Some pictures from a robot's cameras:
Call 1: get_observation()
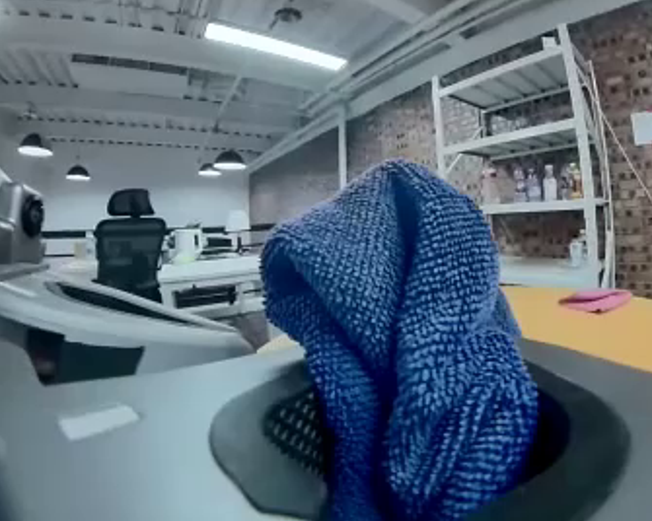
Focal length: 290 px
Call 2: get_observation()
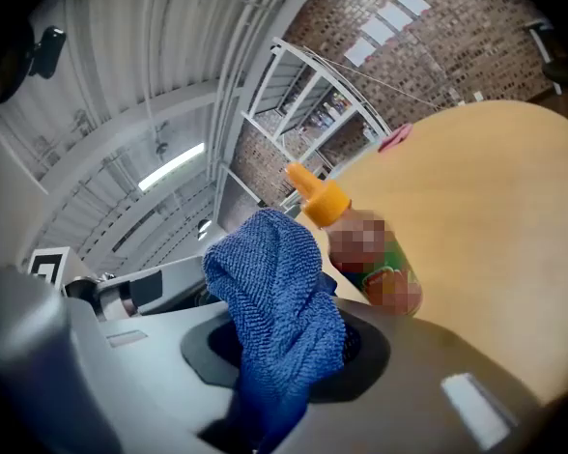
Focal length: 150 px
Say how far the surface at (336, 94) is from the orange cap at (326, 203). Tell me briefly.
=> Approximately 1.61 metres.
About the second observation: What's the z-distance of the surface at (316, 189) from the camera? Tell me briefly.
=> It's 0.09 metres away.
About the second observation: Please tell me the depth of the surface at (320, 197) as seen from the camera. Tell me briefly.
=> It's roughly 0.08 metres from the lens.
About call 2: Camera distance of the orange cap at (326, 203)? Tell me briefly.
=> It's about 0.08 metres away.
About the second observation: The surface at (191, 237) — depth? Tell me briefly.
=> Somewhere near 4.72 metres.
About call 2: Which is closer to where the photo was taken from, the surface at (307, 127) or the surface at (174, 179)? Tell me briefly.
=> Should be the surface at (307, 127).
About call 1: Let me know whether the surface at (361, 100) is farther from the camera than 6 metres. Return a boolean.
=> False
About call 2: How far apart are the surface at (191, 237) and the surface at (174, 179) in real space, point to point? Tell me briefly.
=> roughly 2.64 metres
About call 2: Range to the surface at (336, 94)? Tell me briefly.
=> I'd estimate 1.02 metres.
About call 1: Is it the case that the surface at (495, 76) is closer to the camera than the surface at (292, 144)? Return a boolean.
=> True
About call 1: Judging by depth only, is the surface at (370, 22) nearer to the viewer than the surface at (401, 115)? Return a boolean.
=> True
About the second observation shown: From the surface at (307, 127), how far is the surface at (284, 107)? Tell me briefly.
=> Around 0.47 metres, point to point.
